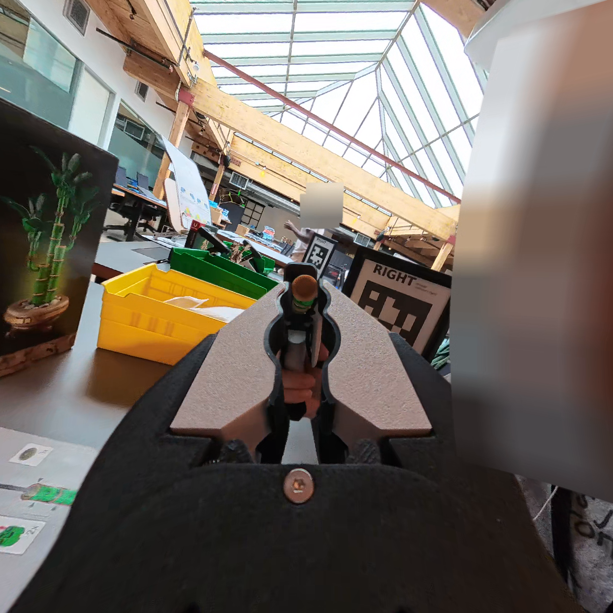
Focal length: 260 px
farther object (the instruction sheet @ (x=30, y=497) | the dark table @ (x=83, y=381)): the dark table
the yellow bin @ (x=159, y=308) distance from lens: 37.4cm
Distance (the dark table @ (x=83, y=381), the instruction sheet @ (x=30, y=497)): 14.6cm
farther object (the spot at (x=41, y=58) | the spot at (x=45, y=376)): the spot at (x=41, y=58)
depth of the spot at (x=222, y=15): 450.6cm
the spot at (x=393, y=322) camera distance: 59.7cm
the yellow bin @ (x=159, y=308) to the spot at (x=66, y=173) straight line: 18.1cm
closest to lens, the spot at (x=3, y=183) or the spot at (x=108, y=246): the spot at (x=3, y=183)
